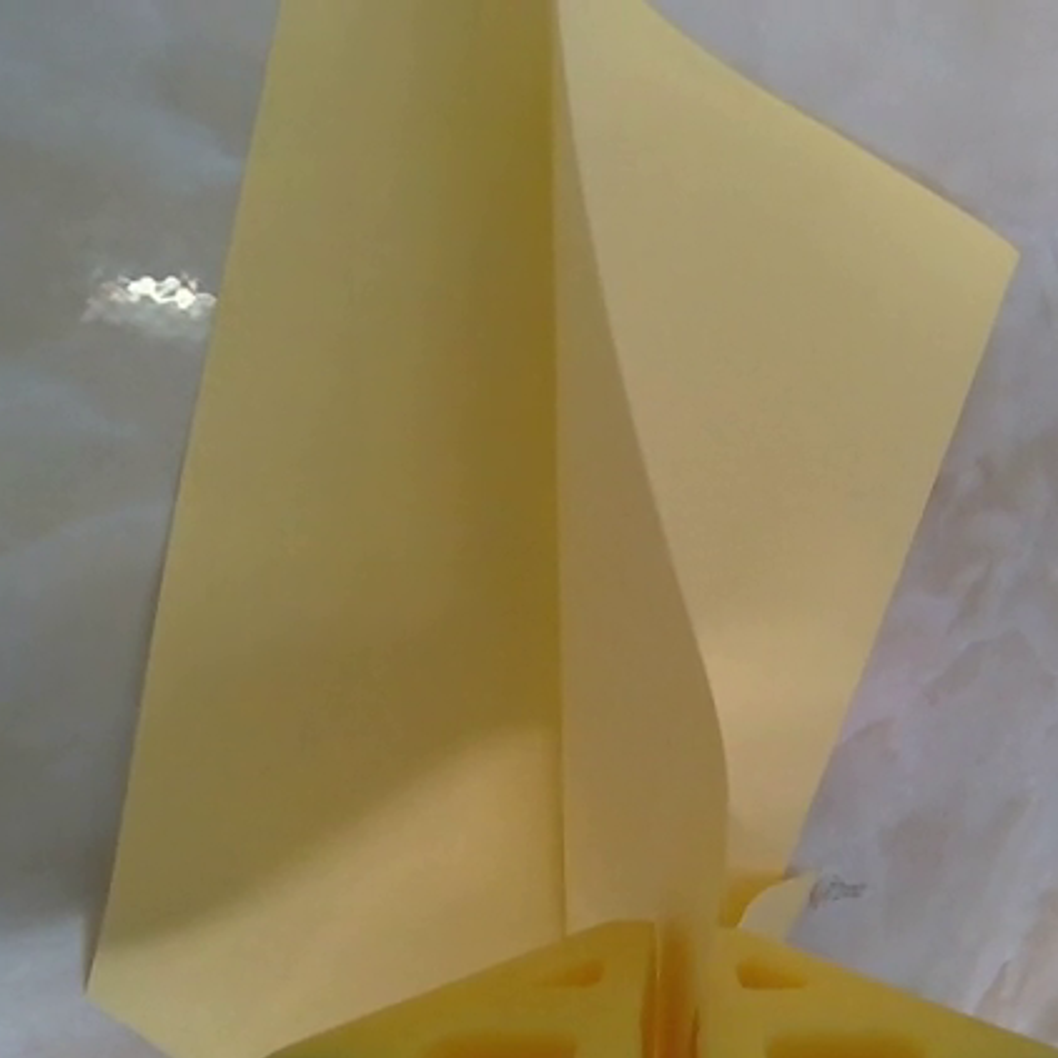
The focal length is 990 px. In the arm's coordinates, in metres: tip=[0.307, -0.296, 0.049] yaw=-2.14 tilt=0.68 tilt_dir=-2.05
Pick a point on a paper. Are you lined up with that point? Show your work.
Paper: pixel (595, 352)
Where the gripper would land, going straight down: (493, 806)
Offset right in the image ~ 0.017 m
Offset up in the image ~ 0.052 m
Image right, in the arm's axes = (cos(yaw), sin(yaw)) = (cos(-2.14), sin(-2.14)) = (-0.539, -0.842)
Image up, in the arm's axes = (-sin(yaw), cos(yaw)) = (0.842, -0.539)
Move = offset right * image right + offset up * image up = 0.017 * (-0.539, -0.842) + 0.052 * (0.842, -0.539) = (0.035, -0.042) m
New position = tip + move = (0.307, -0.296) + (0.035, -0.042) = (0.342, -0.338) m
Distance to move = sqrt(0.035**2 + (-0.042)**2) = 0.055 m
Lined up (within 0.02 m)? 0.055 >= 0.02, so no
